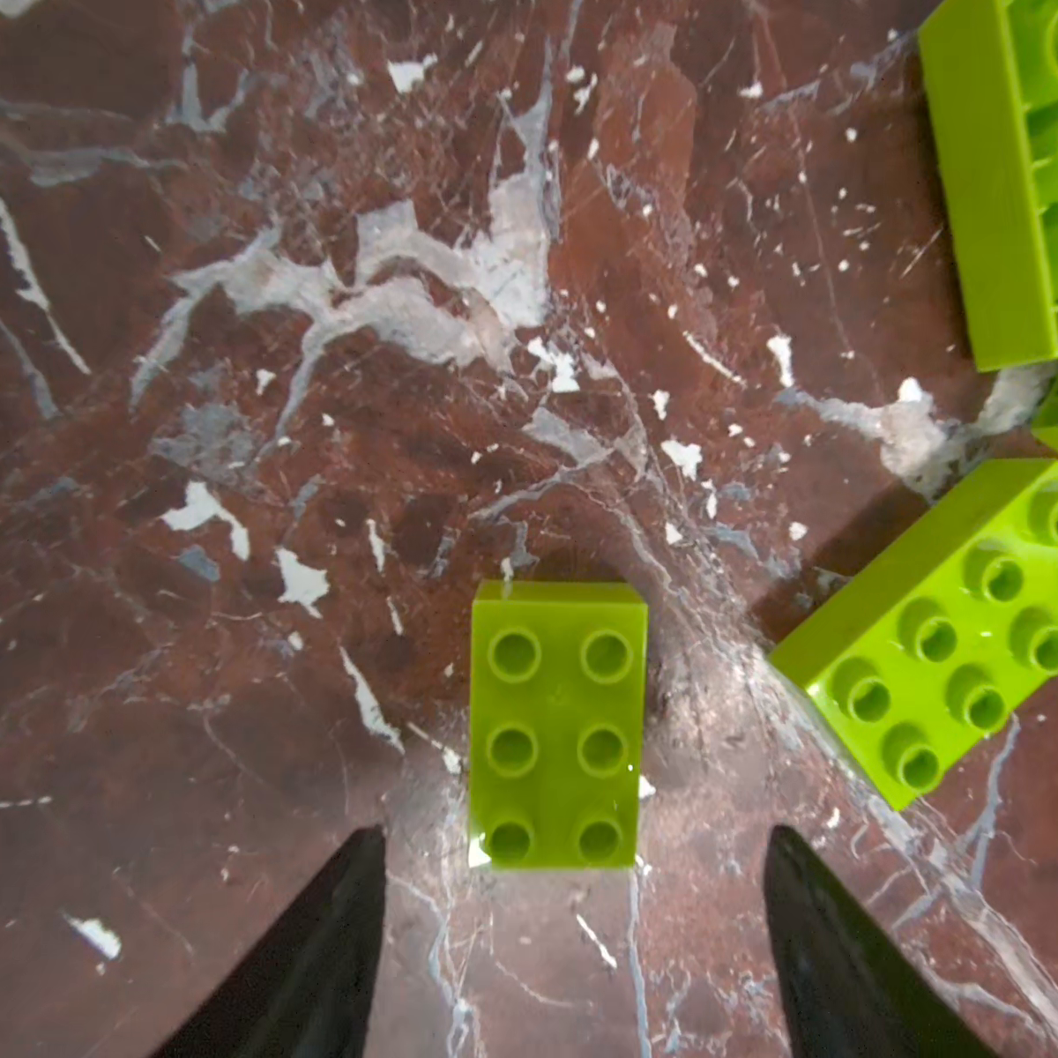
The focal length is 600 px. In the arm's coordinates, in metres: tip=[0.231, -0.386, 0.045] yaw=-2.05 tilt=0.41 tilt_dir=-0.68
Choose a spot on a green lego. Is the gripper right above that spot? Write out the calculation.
Green lego: pixel (557, 724)
Spot straight below the gripper: (561, 816)
Gap right in the image ≈ -0.001 m
Gap up in the image ≈ 0.017 m
Image right, in the arm's axes = (cos(yaw), sin(yaw)) = (cos(-2.05), sin(-2.05)) = (-0.461, -0.887)
Image up, in the arm's axes = (-sin(yaw), cos(yaw)) = (0.887, -0.461)
Move = gap right × image right + gap up × image up = -0.001 × (-0.461, -0.887) + 0.017 × (0.887, -0.461) = (0.016, -0.007) m
Target = tip + move = (0.231, -0.386) + (0.016, -0.007) = (0.247, -0.393) m
Distance to move = √(0.016² + (-0.007)²) = 0.017 m
Lined up (within 0.02 m)? 0.017 < 0.02, so yes
